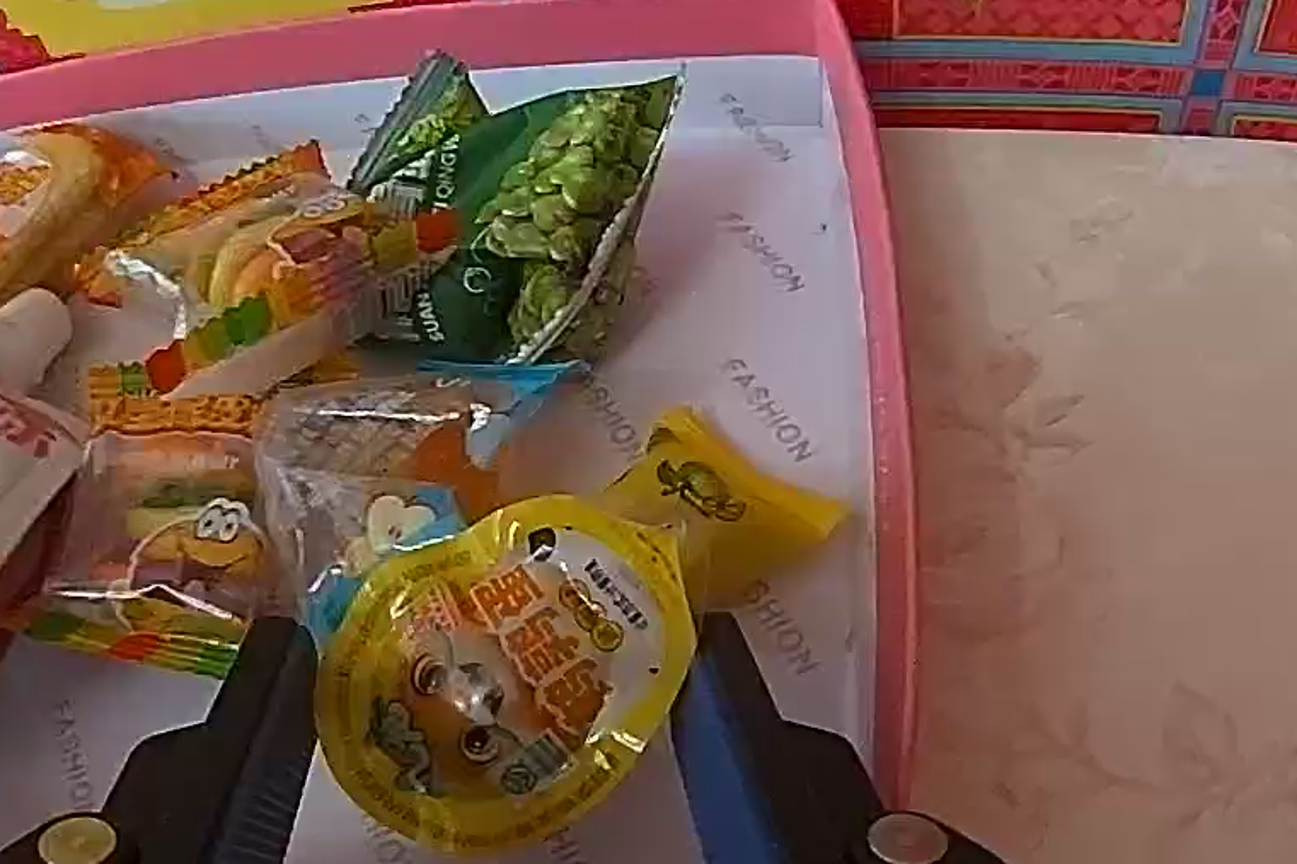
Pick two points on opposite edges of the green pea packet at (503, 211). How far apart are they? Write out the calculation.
Actual size ≈ 4.3 cm
Edge pixels: (380, 199), (636, 224)
Size in the image = √((636 − 380)² + (224 − 199)²) = 257 px
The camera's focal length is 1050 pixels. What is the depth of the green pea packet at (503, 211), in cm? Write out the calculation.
Depth = focal length × actual size ÷ size in the image = 1050 × 4.3 ÷ 257 = 17.6 cm
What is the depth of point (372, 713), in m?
0.114
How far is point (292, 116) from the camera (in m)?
0.231
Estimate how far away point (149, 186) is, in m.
0.227
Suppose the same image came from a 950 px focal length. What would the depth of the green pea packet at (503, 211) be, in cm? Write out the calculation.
Depth = focal length × actual size ÷ size in the image = 950 × 4.3 ÷ 257 = 15.9 cm
